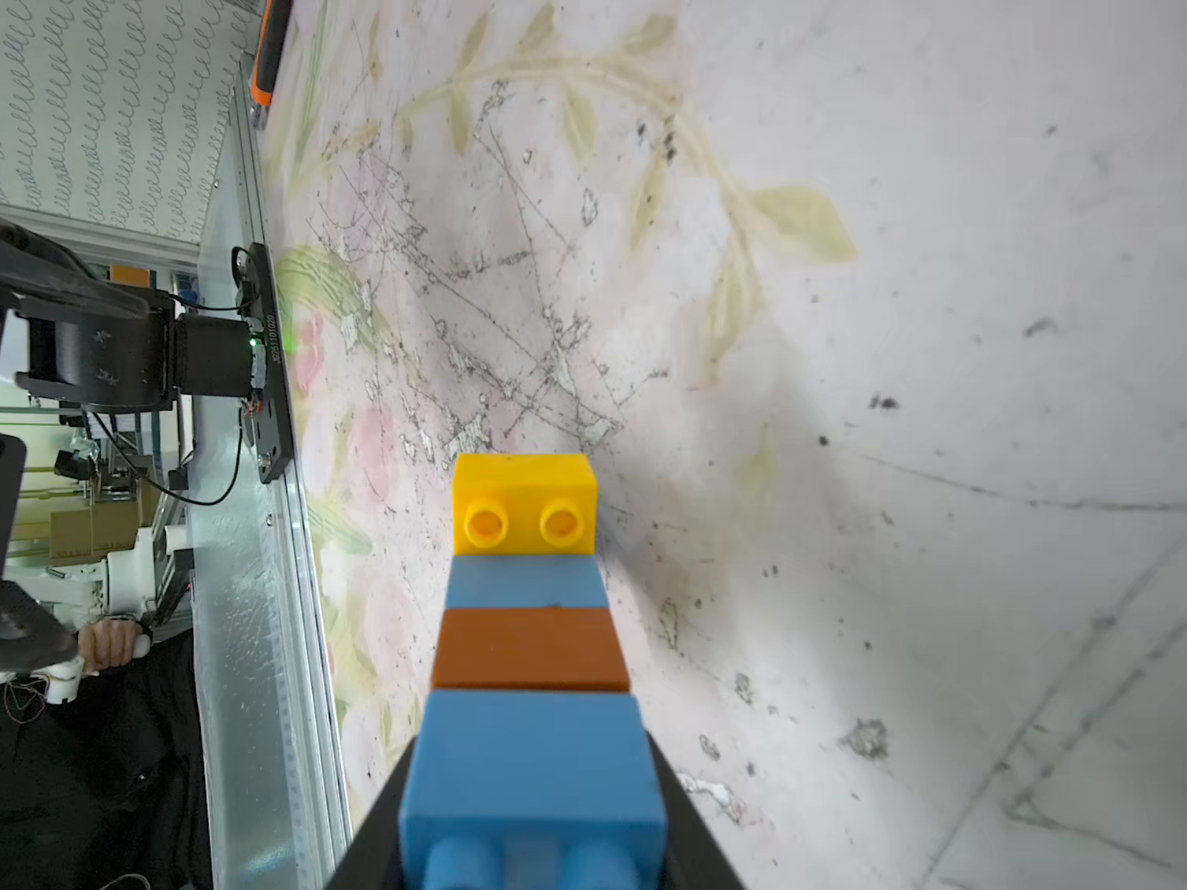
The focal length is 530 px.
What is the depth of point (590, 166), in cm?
17.0
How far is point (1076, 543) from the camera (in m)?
0.09
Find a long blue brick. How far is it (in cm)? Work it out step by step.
Pixel: (489, 579)
Edges: (449, 582), (601, 580)
Size in pixels = sqrt((601 - 449)**2 + (582 - 580)**2) = 152 px
Physical size ~ 3.1 cm
Distance = focal length * physical size / size in pixels = 530 * 3.1 / 152 = 10.8 cm
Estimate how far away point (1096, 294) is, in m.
0.09
